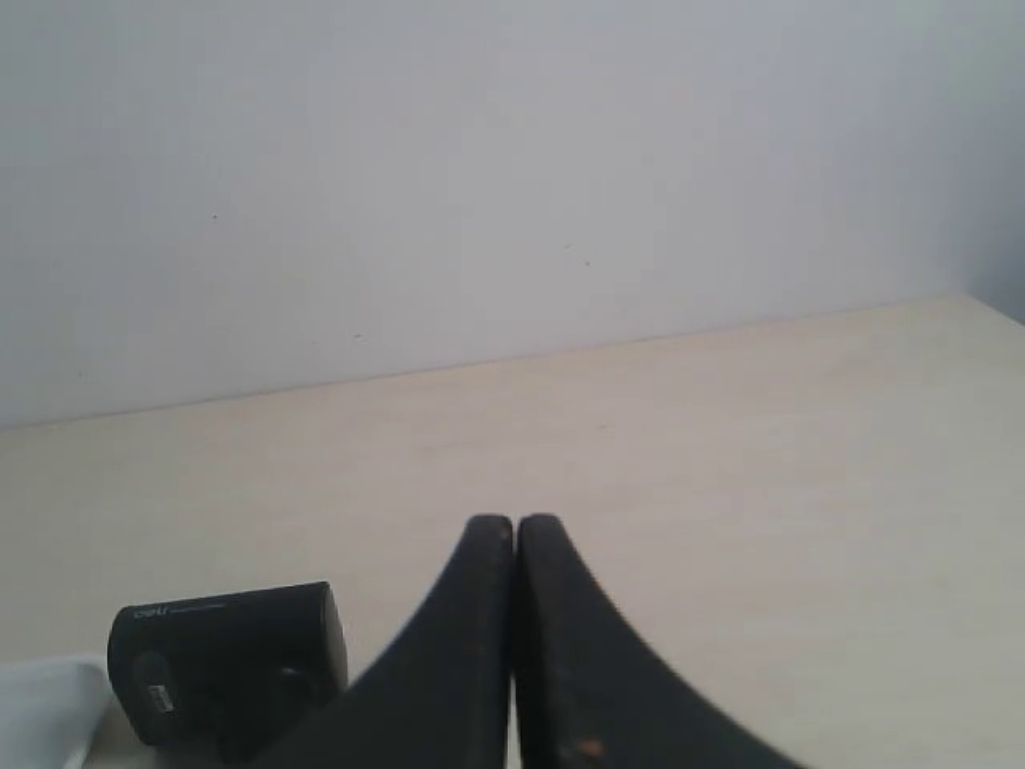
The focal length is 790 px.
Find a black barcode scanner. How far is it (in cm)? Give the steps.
Position in the image: (221, 672)
Edge pixels: (116, 692), (345, 663)
Size in pixels = sqrt((345 - 116)**2 + (692 - 663)**2) = 231 px
Actual size ~ 9.5 cm
Depth = focal length * actual size / size in pixels = 790 * 9.5 / 231 = 32.5 cm
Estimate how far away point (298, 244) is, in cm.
63.0
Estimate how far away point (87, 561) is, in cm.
50.9
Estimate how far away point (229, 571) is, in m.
0.480
